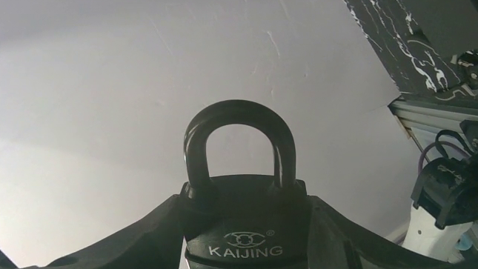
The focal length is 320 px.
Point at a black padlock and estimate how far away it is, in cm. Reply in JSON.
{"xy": [244, 211], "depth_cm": 12.9}
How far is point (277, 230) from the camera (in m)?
0.13
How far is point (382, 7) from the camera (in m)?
0.51
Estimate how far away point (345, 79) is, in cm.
70.7
